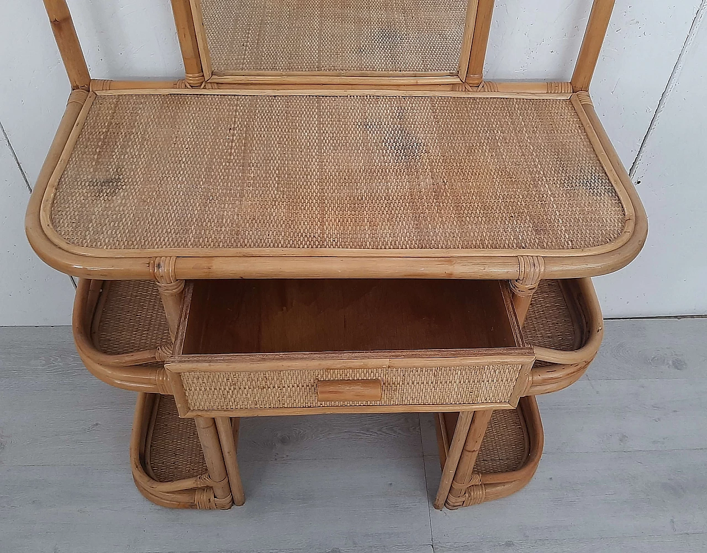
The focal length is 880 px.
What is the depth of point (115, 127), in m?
1.38
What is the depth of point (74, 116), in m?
1.38
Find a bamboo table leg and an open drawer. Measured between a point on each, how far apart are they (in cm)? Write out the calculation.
Bamboo table leg: at (481, 419), depth ≈ 143.6 cm
Open drawer: at (346, 347), depth ≈ 137.7 cm
Offset across the image ≈ 24.9 cm
Depth offset = 143.6 − 137.7 = 5.9 cm
Straight-line distance = √(offset across the image² + depth offset²) = √(24.9² + 5.9²) = 25.6 cm
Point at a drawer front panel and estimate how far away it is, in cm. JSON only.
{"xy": [391, 386], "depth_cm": 126.4}
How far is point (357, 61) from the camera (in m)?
1.45
